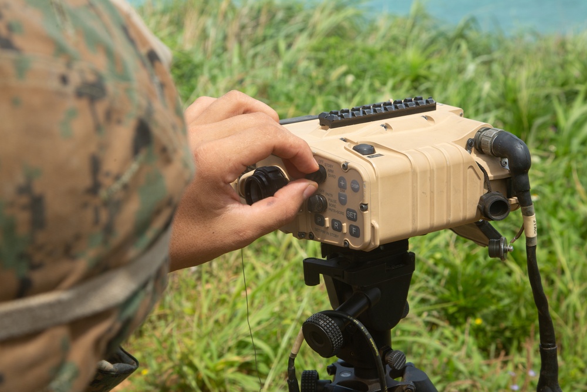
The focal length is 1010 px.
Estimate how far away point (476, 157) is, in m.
0.849
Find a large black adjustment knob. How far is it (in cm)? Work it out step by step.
Pixel: (323, 335)
Endpoints: (310, 316), (336, 354)
Size in the image = sqrt((336 - 310)^2 + (354 - 316)^2) = 46 px
Physical size: about 3.8 cm
Depth = focal length * physical size / size in the image = 1010 * 3.8 / 46 = 83.4 cm
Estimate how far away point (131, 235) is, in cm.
53.1
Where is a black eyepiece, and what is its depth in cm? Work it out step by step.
Pixel: (264, 183)
Endpoints: (245, 196), (282, 171)
Size in the image = sqrt((282 - 245)^2 + (196 - 171)^2) = 45 px
Physical size: about 3.7 cm
Depth = focal length * physical size / size in the image = 1010 * 3.7 / 45 = 83.0 cm
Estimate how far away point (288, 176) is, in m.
0.847
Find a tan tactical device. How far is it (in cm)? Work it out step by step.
Pixel: (392, 174)
Endpoints: (239, 181), (507, 170)
Size in the image = sqrt((507 - 239)^2 + (181 - 170)^2) = 268 px
Physical size: about 22.1 cm
Depth = focal length * physical size / size in the image = 1010 * 22.1 / 268 = 83.3 cm
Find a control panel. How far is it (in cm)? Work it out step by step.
Pixel: (338, 207)
Endpoints: (337, 163), (340, 243)
Size in the image = sqrt((340 - 337)^2 + (243 - 163)^2) = 80 px
Physical size: about 6.4 cm
Depth = focal length * physical size / size in the image = 1010 * 6.4 / 80 = 80.8 cm
